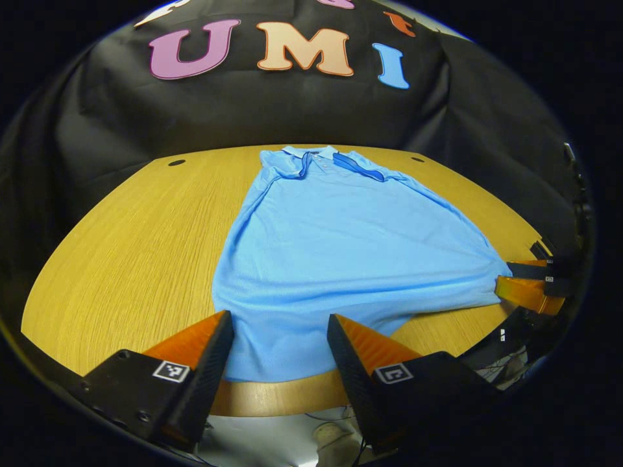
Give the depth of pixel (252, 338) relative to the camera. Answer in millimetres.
Roughly 131 millimetres from the viewpoint.

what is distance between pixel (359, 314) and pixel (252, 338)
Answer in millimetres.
It comes to 88 millimetres.

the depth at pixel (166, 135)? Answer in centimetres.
I'd estimate 50.3 centimetres.

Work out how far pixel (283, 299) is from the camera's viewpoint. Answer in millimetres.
The depth is 159 millimetres.

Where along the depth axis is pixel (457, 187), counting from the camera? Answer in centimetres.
It's about 46.6 centimetres away.

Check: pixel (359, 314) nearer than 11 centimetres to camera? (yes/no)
no

